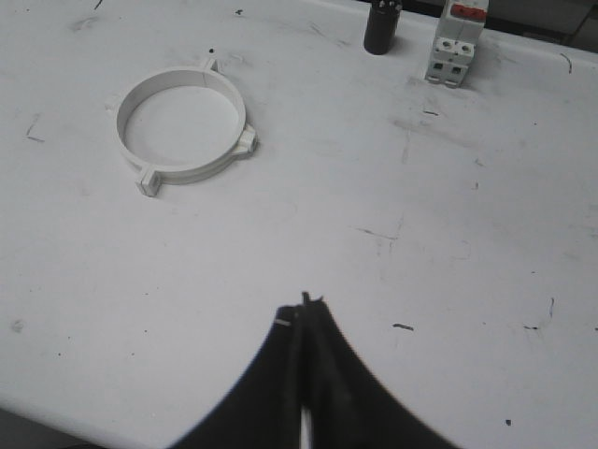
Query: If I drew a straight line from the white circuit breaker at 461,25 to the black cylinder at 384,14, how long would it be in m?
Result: approximately 0.07 m
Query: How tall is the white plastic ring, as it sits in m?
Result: approximately 0.02 m
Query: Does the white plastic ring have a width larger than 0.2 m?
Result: no
